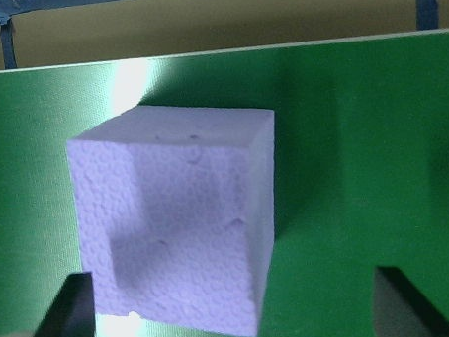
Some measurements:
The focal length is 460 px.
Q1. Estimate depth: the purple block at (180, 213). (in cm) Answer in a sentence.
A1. The purple block at (180, 213) lies at roughly 14.5 cm from the camera.

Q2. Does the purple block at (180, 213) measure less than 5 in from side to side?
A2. yes

